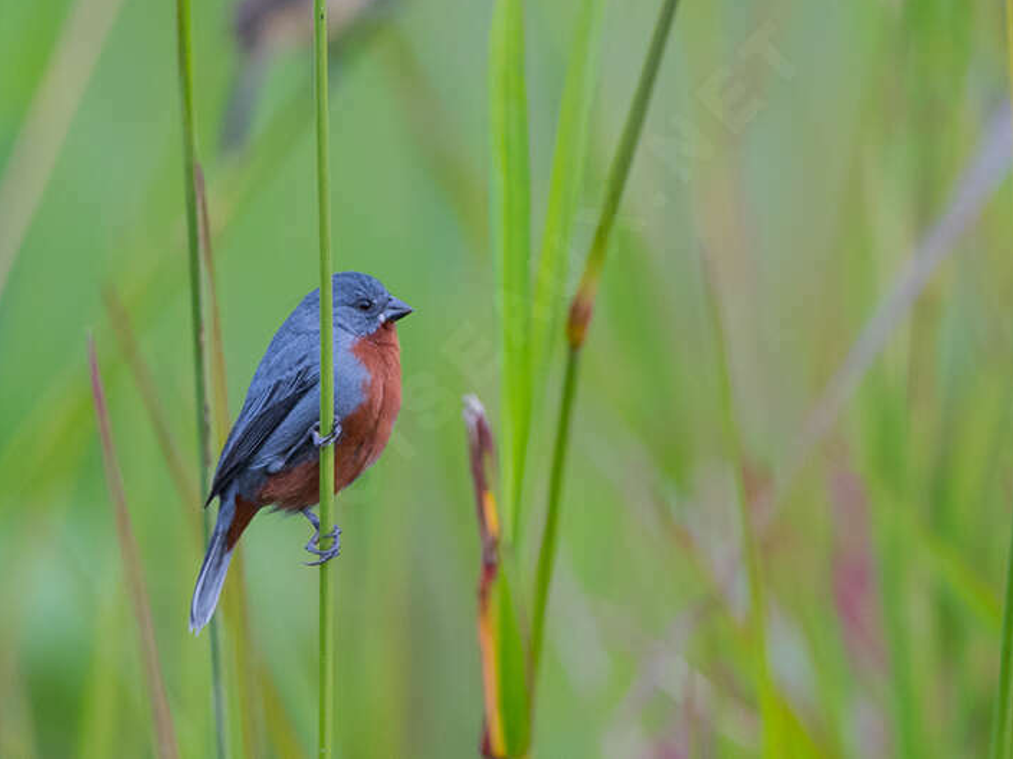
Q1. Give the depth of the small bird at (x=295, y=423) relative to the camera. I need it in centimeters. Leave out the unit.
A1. 49.6

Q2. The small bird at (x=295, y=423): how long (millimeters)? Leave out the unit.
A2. 98

